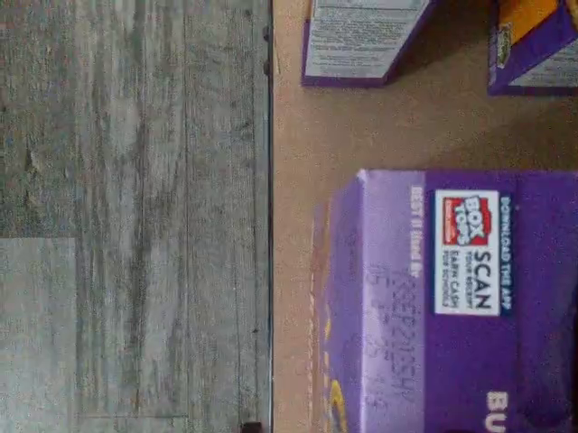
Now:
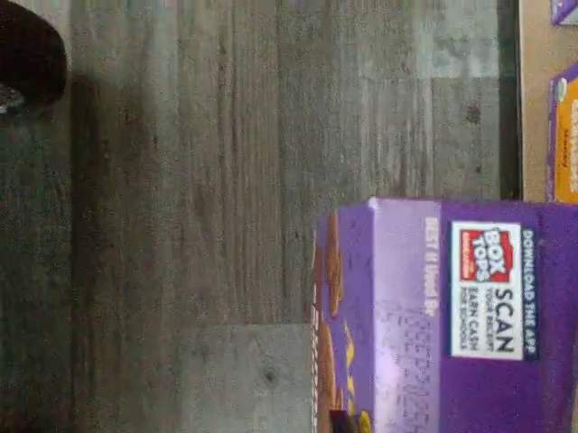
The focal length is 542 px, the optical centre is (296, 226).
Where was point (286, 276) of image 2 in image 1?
out of view
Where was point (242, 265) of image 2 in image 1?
out of view
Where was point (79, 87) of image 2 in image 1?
out of view
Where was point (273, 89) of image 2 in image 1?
out of view
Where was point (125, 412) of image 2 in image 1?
out of view
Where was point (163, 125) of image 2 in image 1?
out of view
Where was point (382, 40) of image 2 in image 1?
out of view
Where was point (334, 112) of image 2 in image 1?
out of view
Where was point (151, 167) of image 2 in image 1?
out of view
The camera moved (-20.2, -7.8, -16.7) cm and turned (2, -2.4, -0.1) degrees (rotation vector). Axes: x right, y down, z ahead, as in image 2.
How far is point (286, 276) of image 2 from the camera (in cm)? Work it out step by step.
Same point in image 1: out of view, so can't triangulate
Depth by eye ≈ 55.3 cm
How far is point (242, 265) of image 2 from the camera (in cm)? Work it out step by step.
Same point in image 1: out of view, so can't triangulate
Depth by eye ≈ 55.4 cm
